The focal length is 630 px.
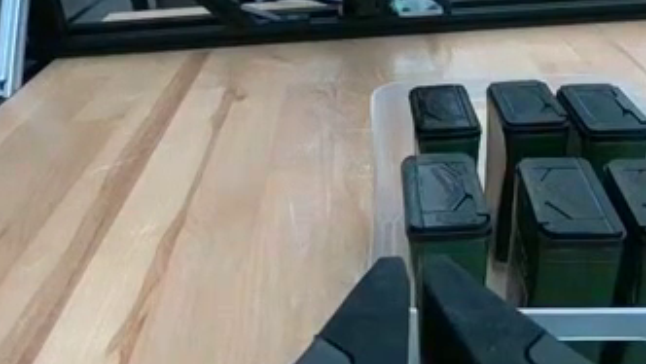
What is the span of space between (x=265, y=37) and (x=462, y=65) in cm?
23.0

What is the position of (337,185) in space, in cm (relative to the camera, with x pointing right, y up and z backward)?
(1.0, -0.3, -42.7)

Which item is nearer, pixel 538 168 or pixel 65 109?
pixel 538 168

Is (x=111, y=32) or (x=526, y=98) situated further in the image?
(x=111, y=32)

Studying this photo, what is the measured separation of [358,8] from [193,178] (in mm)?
331

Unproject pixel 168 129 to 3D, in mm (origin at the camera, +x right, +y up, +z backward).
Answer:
(-129, 44, -529)

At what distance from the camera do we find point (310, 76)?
0.613m

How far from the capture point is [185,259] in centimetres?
36.8

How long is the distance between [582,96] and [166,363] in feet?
0.795

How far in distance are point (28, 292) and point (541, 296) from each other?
274 mm

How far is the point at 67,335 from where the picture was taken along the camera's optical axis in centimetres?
32.0

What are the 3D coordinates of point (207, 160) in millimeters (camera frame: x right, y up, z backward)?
(-86, 16, -474)

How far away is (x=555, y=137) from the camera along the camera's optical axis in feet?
0.944

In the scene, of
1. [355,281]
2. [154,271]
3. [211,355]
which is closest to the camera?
[211,355]

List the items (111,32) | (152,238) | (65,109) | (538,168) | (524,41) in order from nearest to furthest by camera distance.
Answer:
(538,168), (152,238), (65,109), (524,41), (111,32)

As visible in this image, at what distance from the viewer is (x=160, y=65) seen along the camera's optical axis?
678mm

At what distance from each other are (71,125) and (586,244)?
46.5cm

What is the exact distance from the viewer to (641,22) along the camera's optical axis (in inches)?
26.55

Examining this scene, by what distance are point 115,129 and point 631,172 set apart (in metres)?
0.418

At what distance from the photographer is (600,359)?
0.206 m

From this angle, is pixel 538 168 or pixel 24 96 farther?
pixel 24 96

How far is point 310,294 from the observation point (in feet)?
1.086

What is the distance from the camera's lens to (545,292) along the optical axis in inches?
8.84
